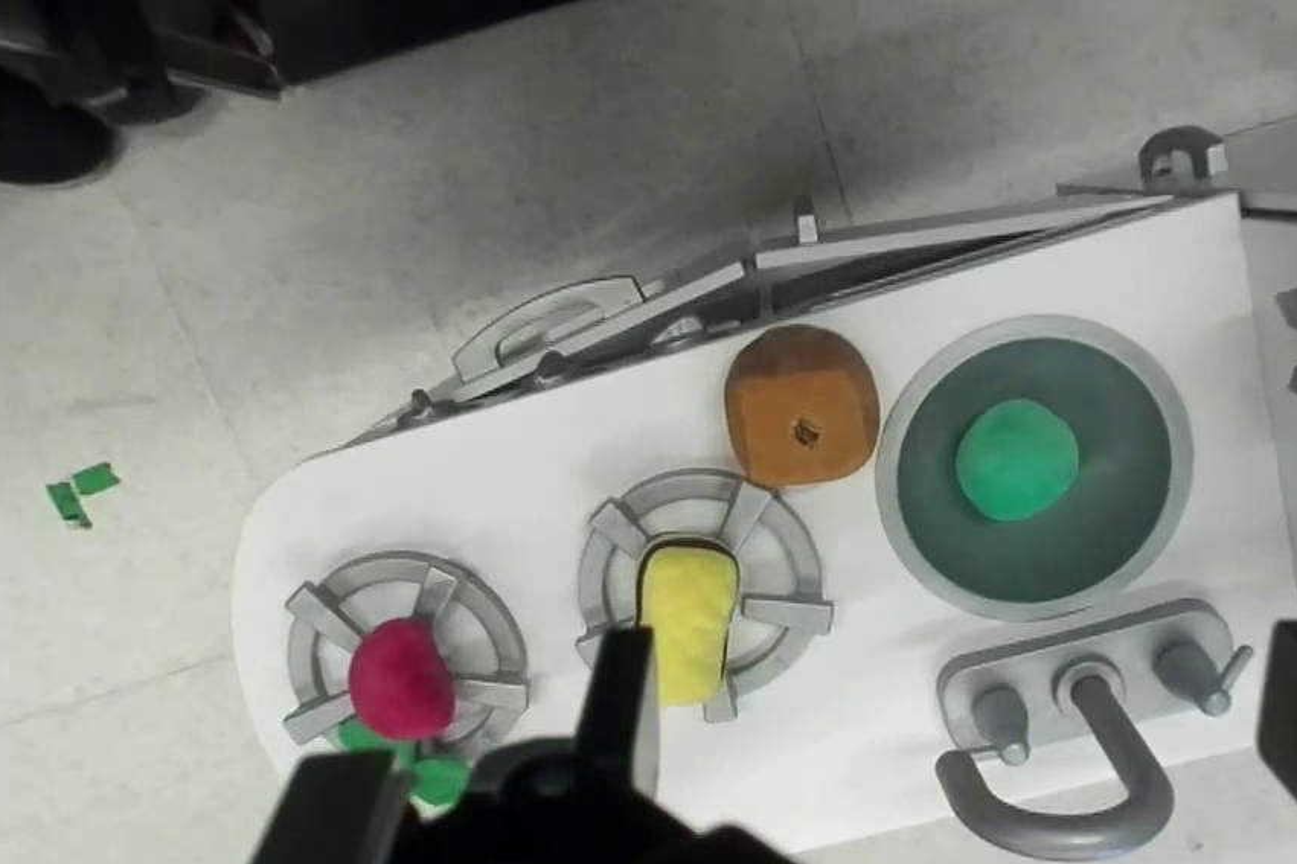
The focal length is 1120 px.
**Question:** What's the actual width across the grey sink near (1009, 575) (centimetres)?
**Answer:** approximately 16.1 centimetres

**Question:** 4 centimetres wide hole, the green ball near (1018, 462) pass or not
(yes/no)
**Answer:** no

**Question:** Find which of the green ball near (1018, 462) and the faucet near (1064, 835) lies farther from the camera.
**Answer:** the green ball

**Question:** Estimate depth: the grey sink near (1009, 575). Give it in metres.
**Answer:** approximately 0.595 metres

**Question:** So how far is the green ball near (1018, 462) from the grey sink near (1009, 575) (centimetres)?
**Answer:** approximately 6.1 centimetres

